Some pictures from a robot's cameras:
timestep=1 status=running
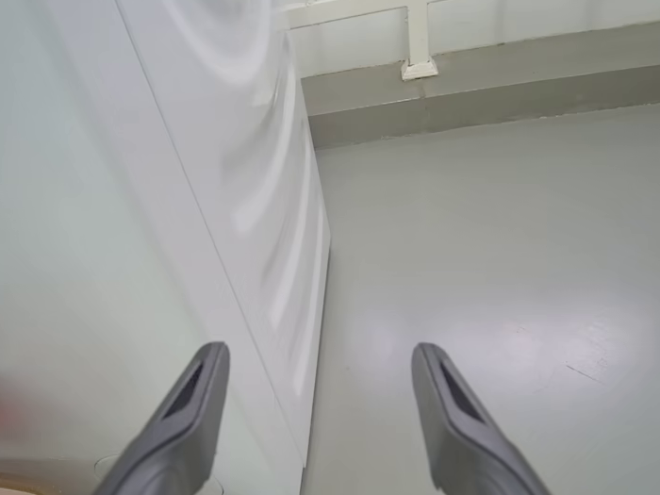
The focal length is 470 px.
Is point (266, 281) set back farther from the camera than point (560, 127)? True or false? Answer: False.
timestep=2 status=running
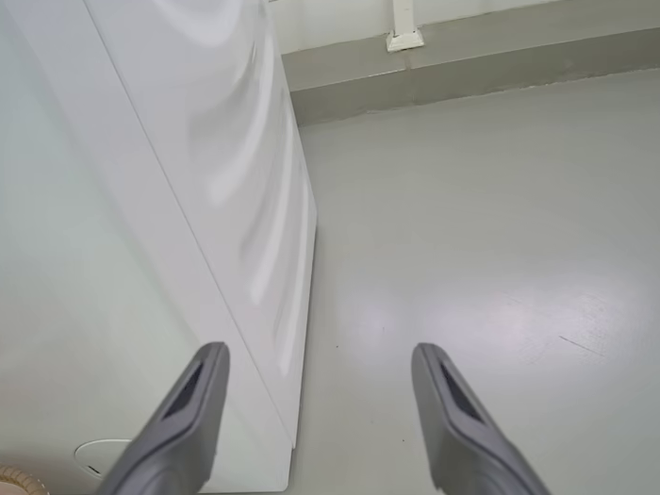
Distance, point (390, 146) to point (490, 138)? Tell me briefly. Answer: Roughly 16.8 cm.
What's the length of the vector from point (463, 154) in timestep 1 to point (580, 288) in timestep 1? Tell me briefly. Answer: Close to 38.3 cm.
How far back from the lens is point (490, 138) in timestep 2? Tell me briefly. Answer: 81.5 cm or so.
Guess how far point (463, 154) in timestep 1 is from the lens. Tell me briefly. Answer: I'd say 88.5 cm.
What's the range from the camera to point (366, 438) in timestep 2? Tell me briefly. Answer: About 43.2 cm from the camera.
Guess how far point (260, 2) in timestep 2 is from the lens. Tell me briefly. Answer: Looks like 50.1 cm.
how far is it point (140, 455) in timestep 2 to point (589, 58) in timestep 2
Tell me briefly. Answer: Estimated: 105.7 cm.
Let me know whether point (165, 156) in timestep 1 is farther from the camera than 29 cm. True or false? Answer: False.
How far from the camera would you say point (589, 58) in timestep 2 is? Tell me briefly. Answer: 90.8 cm, roughly.
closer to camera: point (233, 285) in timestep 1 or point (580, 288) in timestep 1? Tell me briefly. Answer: Point (233, 285) in timestep 1.
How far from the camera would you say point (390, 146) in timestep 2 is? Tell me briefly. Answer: The camera is 85.4 cm from point (390, 146) in timestep 2.
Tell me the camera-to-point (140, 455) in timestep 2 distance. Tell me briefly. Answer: I'd say 6.7 cm.
